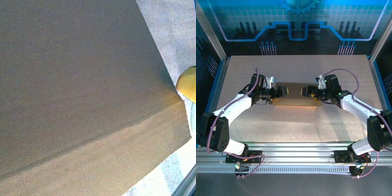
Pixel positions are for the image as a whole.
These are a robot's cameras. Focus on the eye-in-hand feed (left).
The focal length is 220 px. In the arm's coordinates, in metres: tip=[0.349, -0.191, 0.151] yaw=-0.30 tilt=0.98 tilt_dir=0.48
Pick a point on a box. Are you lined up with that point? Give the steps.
Box: pixel (33, 63)
Where the gripper would land if lowered straight down: (33, 155)
Gap right in the image ~ 0.007 m
Gap up in the image ~ 0.056 m
Image right, in the arm's axes = (cos(yaw), sin(yaw)) = (cos(-0.30), sin(-0.30)) = (0.955, -0.296)
Image up, in the arm's axes = (-sin(yaw), cos(yaw)) = (0.296, 0.955)
Move = gap right * image right + gap up * image up = 0.007 * (0.955, -0.296) + 0.056 * (0.296, 0.955) = (0.023, 0.051) m
Goal = tip + move = (0.349, -0.191) + (0.023, 0.051) = (0.372, -0.140) m
Distance to move = sqrt(0.023**2 + 0.051**2) = 0.056 m
Lined up (within 0.02 m)? 0.056 >= 0.02, so no
